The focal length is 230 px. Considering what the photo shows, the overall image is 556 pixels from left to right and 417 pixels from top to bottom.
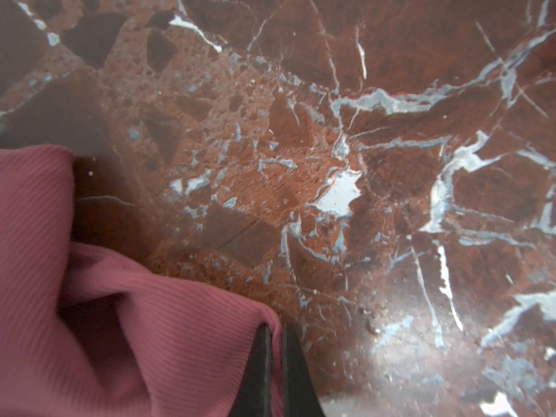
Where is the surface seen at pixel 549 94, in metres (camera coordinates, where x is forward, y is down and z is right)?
(0.087, -0.041, 0.104)

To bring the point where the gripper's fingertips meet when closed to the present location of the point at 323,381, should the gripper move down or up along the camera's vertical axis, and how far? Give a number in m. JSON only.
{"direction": "down", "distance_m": 0.018}

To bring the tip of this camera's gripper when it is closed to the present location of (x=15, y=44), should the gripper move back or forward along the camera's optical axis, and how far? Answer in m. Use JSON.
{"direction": "forward", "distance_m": 0.020}

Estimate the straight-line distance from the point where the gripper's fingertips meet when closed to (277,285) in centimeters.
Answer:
2.1

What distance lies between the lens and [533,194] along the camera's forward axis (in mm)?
89

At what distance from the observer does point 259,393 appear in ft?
0.206

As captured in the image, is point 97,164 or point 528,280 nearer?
point 528,280

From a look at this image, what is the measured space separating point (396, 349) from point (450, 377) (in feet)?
0.076

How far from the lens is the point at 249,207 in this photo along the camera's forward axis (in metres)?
0.102

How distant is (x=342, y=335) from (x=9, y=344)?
10.9cm

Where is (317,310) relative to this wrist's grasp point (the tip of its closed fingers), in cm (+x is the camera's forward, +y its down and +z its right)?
(0.5, -1.0, 1.6)

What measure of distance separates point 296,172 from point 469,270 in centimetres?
7.9

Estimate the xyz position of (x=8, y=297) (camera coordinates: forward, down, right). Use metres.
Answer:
(0.071, 0.025, -0.080)

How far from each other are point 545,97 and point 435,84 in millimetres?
41

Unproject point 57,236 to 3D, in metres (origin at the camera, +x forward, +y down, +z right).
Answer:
(0.085, 0.009, -0.079)

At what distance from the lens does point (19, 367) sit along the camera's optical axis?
0.069 meters

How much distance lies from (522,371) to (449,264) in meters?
0.048

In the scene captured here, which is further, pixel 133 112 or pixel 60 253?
pixel 133 112

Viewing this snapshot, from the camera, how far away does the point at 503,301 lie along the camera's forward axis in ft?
0.297

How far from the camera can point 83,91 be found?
11.0 centimetres

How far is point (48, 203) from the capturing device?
0.286 feet

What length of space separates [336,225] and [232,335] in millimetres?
59

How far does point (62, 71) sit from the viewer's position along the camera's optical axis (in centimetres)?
11.1

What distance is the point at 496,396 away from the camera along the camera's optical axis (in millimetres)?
91

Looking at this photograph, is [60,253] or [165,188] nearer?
[60,253]
